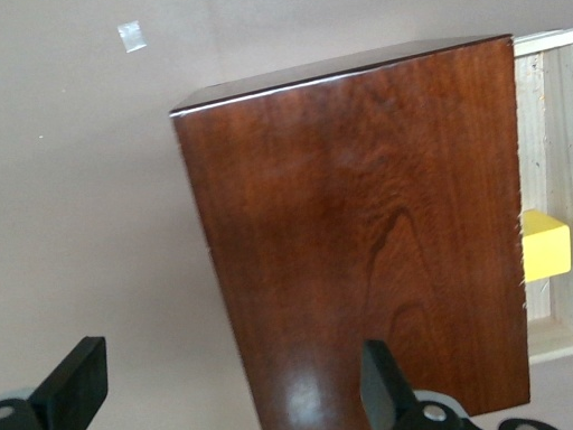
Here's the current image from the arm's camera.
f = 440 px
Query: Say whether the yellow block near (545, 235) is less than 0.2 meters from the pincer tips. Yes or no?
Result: no
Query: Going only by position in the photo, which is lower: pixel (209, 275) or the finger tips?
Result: the finger tips
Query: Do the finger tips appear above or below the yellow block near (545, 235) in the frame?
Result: below
